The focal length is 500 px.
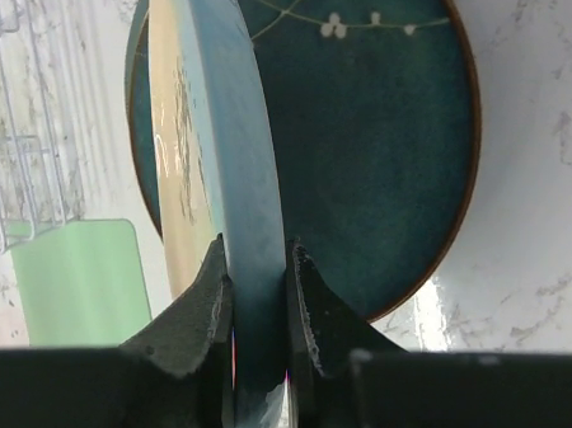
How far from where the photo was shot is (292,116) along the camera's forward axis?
0.254 metres

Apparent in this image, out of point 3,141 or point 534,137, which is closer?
point 534,137

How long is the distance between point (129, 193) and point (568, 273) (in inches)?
11.75

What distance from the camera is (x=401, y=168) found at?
0.725ft

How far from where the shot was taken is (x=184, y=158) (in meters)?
0.257

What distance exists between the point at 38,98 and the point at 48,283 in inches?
7.13

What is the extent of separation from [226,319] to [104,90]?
13.06 inches

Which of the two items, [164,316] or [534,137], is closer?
[164,316]

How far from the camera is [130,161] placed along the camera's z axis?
1.232 ft

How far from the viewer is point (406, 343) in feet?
0.902

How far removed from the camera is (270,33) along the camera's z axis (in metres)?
0.254

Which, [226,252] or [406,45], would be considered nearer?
[226,252]

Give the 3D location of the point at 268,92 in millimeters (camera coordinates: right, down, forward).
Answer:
(-9, -65, 261)

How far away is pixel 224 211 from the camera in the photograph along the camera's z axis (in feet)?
0.359

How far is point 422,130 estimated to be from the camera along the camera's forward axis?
0.703 ft

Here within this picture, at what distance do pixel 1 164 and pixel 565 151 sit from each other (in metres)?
0.497

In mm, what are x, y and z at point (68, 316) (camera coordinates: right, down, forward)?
(-210, 99, 476)
